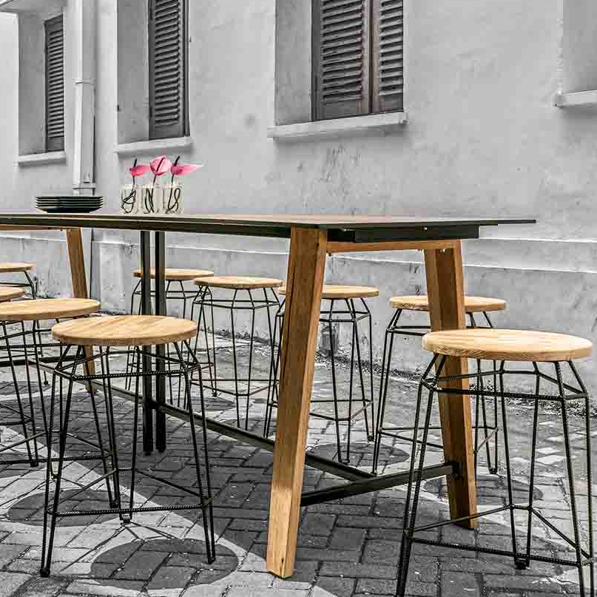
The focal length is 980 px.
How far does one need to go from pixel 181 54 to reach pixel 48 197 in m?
4.97

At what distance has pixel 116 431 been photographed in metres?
5.26

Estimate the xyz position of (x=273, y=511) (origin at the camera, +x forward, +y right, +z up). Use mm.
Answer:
(3291, -85, -715)

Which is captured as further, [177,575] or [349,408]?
[349,408]

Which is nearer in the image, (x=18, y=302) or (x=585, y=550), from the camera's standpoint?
(x=585, y=550)

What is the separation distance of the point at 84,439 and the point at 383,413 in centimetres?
160

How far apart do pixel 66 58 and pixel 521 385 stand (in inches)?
296

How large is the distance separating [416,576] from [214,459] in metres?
1.67

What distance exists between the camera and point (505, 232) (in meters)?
6.26

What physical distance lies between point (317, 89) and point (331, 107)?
9.3 inches

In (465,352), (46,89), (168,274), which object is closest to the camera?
(465,352)

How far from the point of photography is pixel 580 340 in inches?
119

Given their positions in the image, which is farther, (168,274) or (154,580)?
(168,274)

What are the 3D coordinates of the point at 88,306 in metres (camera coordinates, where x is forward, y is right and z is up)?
(4.35, -0.94, -0.04)

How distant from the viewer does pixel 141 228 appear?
402 cm

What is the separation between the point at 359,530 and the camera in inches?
145

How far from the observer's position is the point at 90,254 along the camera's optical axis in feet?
35.9

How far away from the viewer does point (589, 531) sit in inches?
119

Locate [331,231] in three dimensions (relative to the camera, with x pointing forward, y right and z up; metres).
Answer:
(3.10, 0.10, 0.21)

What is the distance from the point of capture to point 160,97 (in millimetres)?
10467

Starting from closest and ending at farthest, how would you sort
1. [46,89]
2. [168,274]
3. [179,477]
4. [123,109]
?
[179,477] < [168,274] < [123,109] < [46,89]

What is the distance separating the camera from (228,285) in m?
5.41

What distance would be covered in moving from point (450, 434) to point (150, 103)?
7.73 m
